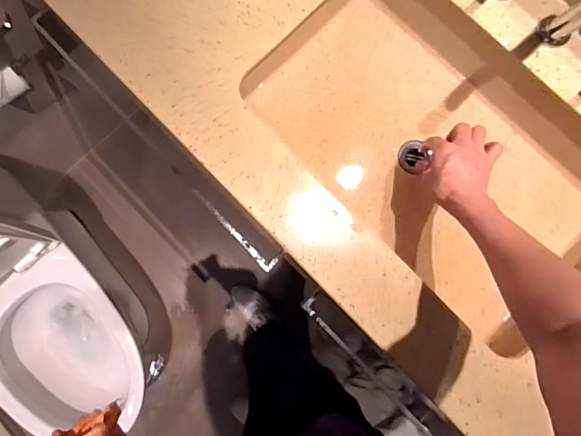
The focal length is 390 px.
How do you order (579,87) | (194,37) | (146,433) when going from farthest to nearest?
(146,433)
(579,87)
(194,37)

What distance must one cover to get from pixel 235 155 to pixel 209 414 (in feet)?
3.486

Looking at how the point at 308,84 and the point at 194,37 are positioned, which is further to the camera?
the point at 308,84

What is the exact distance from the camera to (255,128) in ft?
1.903

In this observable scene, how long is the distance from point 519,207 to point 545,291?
397 millimetres

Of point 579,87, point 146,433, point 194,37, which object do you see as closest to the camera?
point 194,37

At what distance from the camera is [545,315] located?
15.79 inches

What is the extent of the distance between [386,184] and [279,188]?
0.751ft

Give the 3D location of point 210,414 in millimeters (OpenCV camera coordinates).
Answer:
(-278, 648, 1305)

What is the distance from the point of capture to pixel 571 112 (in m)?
0.665

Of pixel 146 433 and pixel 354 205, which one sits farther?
pixel 146 433

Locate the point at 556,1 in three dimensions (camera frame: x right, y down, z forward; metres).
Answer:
(0.400, -0.336, 0.647)

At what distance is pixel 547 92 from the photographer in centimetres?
66.7

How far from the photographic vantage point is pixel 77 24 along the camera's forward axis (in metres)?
0.548

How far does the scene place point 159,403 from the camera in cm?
130.1

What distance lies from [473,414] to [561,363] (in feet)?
0.932

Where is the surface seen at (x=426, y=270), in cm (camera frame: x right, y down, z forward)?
(22.5, 8.7, 71.8)

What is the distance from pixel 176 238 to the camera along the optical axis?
133.1 centimetres

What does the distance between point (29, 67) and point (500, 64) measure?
0.955 m

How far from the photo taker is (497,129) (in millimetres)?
739

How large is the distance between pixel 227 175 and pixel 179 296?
2.882 ft

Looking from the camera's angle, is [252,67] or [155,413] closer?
[252,67]

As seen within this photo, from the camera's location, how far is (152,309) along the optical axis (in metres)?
1.311
